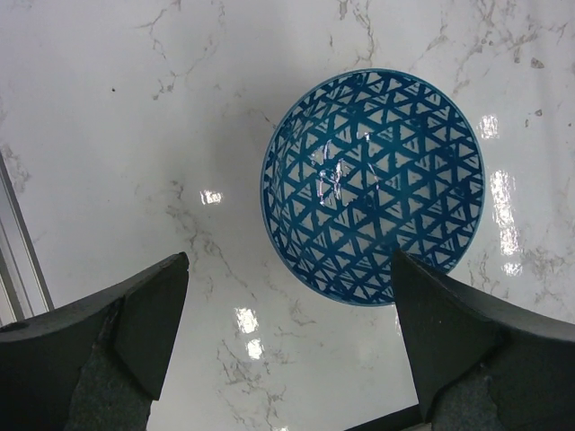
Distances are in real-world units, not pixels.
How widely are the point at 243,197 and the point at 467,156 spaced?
0.426ft

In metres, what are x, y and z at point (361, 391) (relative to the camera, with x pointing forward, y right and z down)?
(0.245, 0.048, 0.123)

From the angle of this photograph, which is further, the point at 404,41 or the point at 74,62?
the point at 404,41

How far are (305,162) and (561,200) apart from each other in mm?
196

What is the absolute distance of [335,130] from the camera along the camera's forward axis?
20.7cm

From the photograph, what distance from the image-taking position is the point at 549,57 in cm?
24.4

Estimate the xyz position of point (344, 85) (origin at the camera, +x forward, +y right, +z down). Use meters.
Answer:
(0.171, 0.025, -0.064)

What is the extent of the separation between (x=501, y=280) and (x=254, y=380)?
0.19 m

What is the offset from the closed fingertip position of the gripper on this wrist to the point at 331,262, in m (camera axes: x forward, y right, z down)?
(0.054, 0.024, 0.008)

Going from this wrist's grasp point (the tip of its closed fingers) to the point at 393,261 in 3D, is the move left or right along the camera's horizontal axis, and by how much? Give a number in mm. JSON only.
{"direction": "right", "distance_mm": 44}

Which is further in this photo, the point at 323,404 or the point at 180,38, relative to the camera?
the point at 323,404

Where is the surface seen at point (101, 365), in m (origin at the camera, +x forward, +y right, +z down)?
(0.082, -0.045, 0.035)

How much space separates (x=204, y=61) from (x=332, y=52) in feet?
0.26

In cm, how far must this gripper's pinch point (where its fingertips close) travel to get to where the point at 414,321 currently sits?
5.5

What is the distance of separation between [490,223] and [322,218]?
0.415 feet

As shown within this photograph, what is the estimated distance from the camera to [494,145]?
243 millimetres

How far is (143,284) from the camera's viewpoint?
0.10 m

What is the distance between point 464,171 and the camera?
0.19 metres

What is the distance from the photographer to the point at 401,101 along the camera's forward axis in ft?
0.61

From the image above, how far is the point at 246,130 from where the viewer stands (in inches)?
8.54

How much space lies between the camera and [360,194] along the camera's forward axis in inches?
8.75

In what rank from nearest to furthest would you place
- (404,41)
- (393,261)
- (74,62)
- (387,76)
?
(393,261)
(387,76)
(74,62)
(404,41)

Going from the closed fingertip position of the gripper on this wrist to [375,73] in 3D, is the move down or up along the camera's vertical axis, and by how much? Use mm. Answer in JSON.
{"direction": "up", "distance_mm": 87}

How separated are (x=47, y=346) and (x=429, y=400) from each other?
4.03 inches

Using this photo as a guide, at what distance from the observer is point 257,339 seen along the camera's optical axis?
230 millimetres

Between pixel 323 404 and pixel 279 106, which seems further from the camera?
pixel 323 404

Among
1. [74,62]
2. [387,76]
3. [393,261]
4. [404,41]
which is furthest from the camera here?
[404,41]
